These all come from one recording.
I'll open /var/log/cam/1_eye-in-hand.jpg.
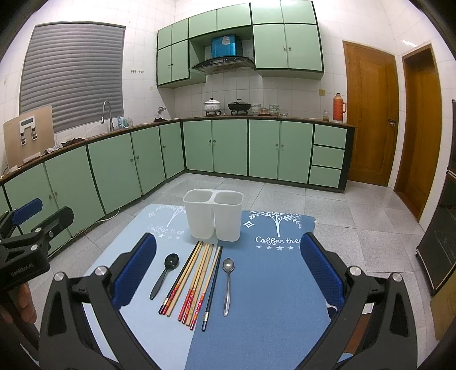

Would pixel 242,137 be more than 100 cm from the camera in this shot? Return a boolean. True
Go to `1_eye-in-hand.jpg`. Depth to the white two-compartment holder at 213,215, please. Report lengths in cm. Approximately 45 cm.
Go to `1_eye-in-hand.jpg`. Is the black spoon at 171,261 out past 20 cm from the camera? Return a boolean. True
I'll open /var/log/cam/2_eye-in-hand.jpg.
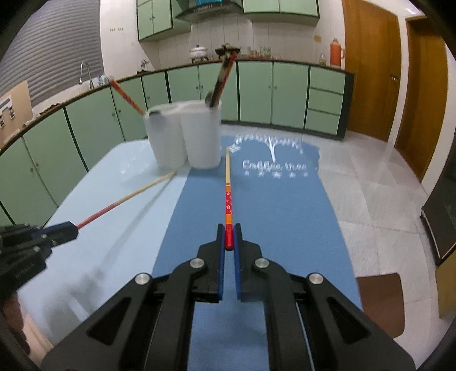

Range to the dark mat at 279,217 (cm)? Approximately 24 cm.
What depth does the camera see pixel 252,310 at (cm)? Approximately 15 cm.
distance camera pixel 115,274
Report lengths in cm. Approximately 17 cm.
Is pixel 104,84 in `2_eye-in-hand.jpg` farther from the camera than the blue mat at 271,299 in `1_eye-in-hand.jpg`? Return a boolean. True
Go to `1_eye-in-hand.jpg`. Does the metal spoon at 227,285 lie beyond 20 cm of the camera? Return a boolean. True
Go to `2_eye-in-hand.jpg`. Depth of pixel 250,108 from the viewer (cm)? Approximately 177 cm.
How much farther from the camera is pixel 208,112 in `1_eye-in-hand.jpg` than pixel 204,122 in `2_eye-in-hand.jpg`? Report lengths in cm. 195 cm.
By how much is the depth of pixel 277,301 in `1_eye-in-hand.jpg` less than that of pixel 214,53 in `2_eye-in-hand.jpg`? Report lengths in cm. 160 cm.
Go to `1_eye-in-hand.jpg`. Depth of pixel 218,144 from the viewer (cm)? Approximately 214 cm.
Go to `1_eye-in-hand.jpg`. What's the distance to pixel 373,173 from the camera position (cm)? Approximately 191 cm.
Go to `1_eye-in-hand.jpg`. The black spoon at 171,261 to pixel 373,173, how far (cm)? Approximately 275 cm.
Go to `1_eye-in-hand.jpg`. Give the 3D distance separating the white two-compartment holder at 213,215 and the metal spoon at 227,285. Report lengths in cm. Approximately 18 cm.
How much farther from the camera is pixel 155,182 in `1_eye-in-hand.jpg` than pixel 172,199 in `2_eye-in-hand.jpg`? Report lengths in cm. 165 cm.
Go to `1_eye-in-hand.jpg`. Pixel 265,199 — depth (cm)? Approximately 171 cm.
